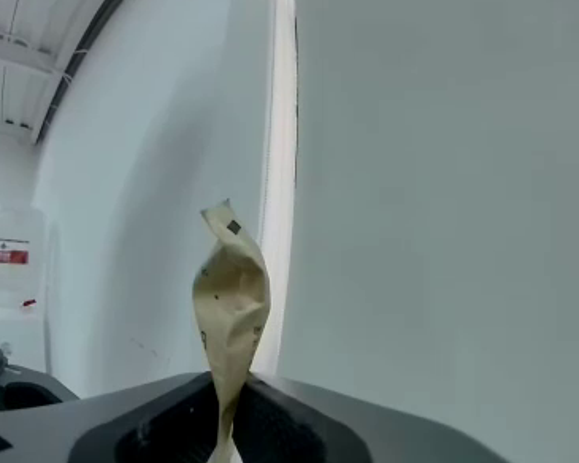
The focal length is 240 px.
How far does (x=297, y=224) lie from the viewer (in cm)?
37.4

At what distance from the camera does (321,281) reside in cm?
34.3

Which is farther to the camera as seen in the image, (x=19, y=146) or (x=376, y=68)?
(x=19, y=146)

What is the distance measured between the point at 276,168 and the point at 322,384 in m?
0.329

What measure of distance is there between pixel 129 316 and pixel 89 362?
0.265 meters

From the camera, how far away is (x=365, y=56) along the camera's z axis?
0.367 metres

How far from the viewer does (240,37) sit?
0.324 metres

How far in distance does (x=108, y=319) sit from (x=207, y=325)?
0.429 m

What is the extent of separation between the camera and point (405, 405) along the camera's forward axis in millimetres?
259

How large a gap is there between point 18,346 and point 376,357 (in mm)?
1232

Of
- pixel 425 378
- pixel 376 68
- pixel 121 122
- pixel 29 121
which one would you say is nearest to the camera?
pixel 425 378

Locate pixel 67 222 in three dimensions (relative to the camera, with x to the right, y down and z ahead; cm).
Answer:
(-74.2, -4.5, 59.6)

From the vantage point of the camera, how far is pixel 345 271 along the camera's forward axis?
33.0 cm

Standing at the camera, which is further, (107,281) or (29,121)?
(29,121)

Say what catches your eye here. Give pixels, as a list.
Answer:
- bag [230,305]

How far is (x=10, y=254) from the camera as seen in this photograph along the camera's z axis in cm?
53.8

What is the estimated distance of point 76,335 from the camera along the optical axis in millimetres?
437

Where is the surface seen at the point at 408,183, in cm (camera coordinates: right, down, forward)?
(15.7, -6.4, 31.4)
